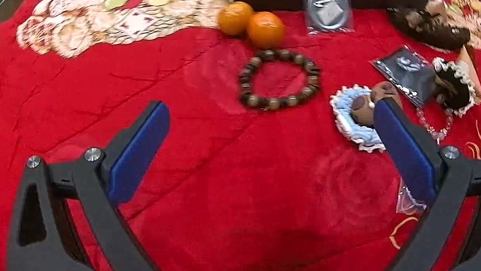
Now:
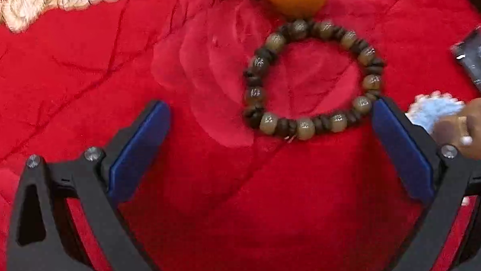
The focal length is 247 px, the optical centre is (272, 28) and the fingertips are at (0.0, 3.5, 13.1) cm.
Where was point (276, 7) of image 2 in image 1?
[255, 43]
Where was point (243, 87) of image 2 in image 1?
[238, 83]
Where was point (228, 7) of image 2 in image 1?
[227, 45]
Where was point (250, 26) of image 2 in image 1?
[240, 54]
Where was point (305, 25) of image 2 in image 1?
[272, 52]
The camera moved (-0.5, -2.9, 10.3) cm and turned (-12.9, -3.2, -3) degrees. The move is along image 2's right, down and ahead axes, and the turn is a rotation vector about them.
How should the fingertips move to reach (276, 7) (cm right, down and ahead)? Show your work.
Same point in image 1: (255, 43)
Lens distortion: small
With the camera's turn undone = (255, 43) rotated by (12.9, 3.2, 3) degrees = (269, -14)
Shift in y = -14 - 7 = -21 px
Pixels from centre = -14 - 28 = -42 px
Depth = (focal length * move down - pixels from centre * move ahead) / shift = (247 * (-2.9) - (-42) * 10.3) / (-21) = (-716.3 - (-432.6)) / (-21) = -283.7 / (-21) = 13.5 cm
Right of the camera = (x - centre x) * depth / focal length = (276 - 272) * 13.5 / 247 = 0.2 cm
Down from the camera = (y - centre y) * depth / focal length = (7 - 28) * 13.5 / 247 = -1.1 cm
Offset = (right, down, depth) - fingertips = (0.2, -1.1, 13.5) - (0.0, 3.5, 13.1) = (0.2, -4.6, 0.4) cm
Between the fingers? no
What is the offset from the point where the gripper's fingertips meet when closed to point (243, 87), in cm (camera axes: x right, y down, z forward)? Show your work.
Same point in image 1: (238, 83)
Lens distortion: small
With the camera's turn undone = (238, 83) rotated by (12.9, 3.2, 3) degrees = (251, 25)
Shift in y = 25 - 87 = -62 px
Pixels from centre = 25 - 28 = -3 px
Depth = (focal length * move down - pixels from centre * move ahead) / shift = (247 * (-2.9) - (-3) * 10.3) / (-62) = (-716.3 - (-30.9)) / (-62) = -685.4 / (-62) = 11.1 cm
Right of the camera = (x - centre x) * depth / focal length = (243 - 272) * 11.1 / 247 = -1.3 cm
Down from the camera = (y - centre y) * depth / focal length = (87 - 28) * 11.1 / 247 = 2.7 cm
Offset = (right, down, depth) - fingertips = (-1.3, 2.7, 11.1) - (0.0, 3.5, 13.1) = (-1.3, -0.8, -2.0) cm
Between the fingers? maybe
